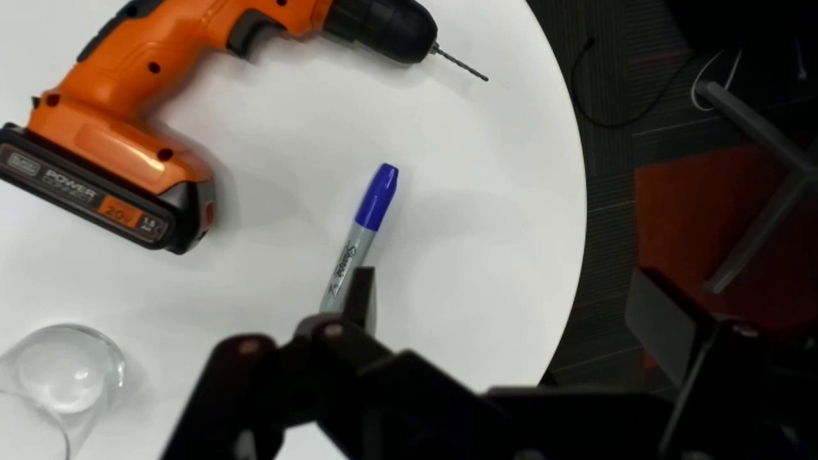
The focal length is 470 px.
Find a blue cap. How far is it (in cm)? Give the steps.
Position in the image: (379, 195)
Opposite edges: (365, 227), (392, 166)
Size in pixels = √((392 - 365)² + (227 - 166)²) = 67 px
Actual size ≈ 4.9 cm
Distance = focal length · actual size / size in pixels = 470 · 4.9 / 67 = 34.4 cm
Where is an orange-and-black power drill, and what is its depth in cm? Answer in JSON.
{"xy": [86, 157], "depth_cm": 26.0}
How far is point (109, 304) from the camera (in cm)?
34.6
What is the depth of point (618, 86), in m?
1.224
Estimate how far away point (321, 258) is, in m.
0.368
